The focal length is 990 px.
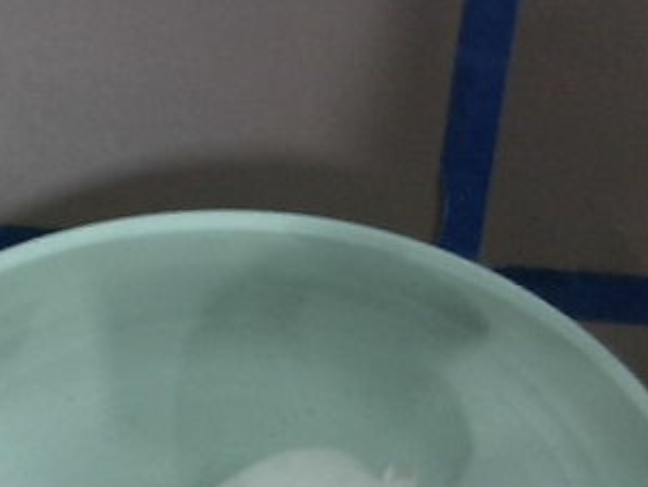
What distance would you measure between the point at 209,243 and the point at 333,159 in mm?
34

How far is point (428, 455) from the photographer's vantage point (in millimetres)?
200

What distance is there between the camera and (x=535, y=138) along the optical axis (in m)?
0.191

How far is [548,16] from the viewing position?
18.5 centimetres

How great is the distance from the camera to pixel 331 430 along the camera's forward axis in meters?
0.197

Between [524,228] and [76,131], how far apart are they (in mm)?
87

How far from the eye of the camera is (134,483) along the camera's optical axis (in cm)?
19.5

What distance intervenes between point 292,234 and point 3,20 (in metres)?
0.066

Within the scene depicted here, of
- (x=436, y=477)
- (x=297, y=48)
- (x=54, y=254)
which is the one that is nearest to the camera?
(x=54, y=254)

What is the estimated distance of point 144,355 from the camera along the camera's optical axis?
0.187 meters

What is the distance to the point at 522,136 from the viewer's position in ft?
0.626

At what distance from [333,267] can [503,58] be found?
0.050 meters

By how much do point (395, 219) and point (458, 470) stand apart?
5.2 centimetres

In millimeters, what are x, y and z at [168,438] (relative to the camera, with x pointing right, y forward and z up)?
(-31, 194, -39)

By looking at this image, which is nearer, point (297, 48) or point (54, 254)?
point (54, 254)

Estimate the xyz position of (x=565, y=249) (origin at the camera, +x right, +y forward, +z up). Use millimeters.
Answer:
(46, 198, -1)

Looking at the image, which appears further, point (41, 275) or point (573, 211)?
point (573, 211)

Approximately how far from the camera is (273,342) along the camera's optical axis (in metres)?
0.190

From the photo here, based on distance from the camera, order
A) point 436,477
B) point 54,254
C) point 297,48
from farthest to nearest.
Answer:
point 436,477
point 297,48
point 54,254

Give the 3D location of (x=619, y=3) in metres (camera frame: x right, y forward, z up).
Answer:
(0.052, 0.186, 0.043)

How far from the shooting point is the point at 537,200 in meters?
0.195

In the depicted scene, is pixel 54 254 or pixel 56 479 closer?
pixel 54 254

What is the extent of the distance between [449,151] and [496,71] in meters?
0.017
